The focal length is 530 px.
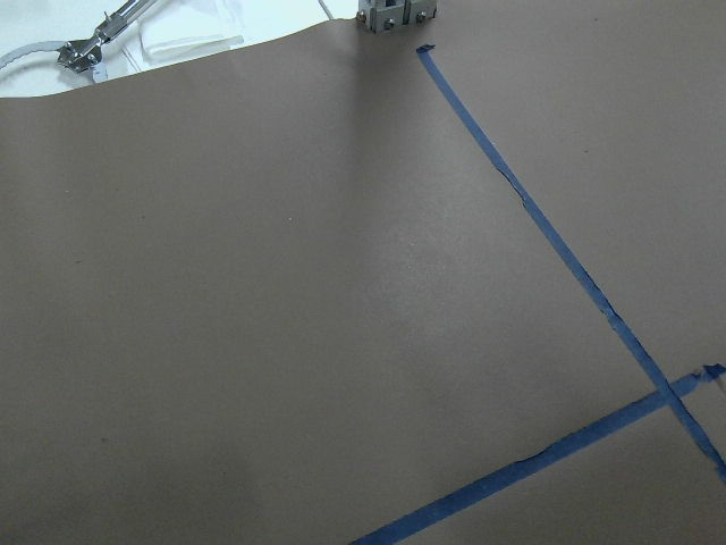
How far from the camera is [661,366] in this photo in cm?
33.9

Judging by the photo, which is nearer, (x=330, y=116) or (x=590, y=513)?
(x=590, y=513)

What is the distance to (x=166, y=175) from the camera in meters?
0.393

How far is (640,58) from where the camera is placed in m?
0.485

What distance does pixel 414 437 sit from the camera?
0.309m

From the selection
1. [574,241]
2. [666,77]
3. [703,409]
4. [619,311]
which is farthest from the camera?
[666,77]

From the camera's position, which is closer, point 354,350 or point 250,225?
point 354,350

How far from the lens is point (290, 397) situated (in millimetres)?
318

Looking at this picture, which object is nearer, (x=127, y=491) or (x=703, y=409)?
(x=127, y=491)

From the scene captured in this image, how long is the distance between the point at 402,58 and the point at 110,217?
27.7 cm

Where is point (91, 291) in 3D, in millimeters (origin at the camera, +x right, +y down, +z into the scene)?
(-178, 10, 345)

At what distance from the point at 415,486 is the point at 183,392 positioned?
147mm

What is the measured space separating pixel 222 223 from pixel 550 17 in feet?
1.228

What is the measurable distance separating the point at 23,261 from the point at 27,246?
1.2 cm

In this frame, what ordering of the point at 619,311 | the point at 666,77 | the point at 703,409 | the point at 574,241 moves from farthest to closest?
the point at 666,77
the point at 574,241
the point at 619,311
the point at 703,409

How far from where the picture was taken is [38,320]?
333 millimetres

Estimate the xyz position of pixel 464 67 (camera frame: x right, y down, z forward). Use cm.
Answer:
(8.9, -18.4, 46.6)

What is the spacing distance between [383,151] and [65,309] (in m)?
0.251

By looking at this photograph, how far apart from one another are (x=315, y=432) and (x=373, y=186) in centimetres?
18.5

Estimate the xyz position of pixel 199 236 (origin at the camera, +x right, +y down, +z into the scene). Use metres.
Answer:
(-0.115, -0.027, 0.369)

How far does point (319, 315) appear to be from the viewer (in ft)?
1.130

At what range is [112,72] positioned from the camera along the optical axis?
57.5cm

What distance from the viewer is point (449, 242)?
0.377m
